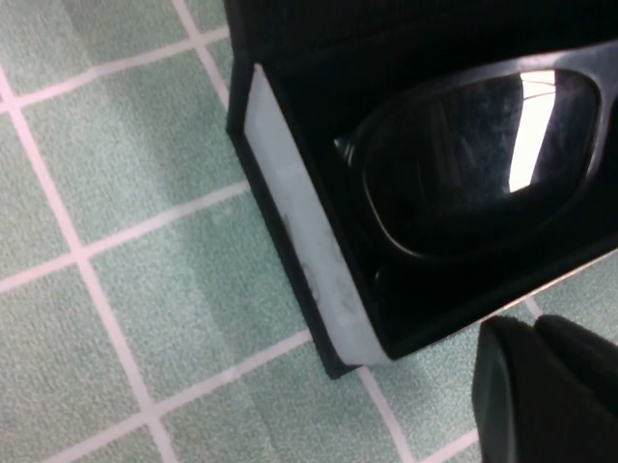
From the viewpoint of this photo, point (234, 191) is 0.162 m away.
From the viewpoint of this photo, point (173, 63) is 0.170 m away.
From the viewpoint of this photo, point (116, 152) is 0.159 m away.
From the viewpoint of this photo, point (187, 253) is 0.155 m away.
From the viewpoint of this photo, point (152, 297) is 0.150 m away.
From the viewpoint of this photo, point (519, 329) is 0.105 m away.
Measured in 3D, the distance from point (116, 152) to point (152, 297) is 0.041 m.
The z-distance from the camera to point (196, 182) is 0.161 m.
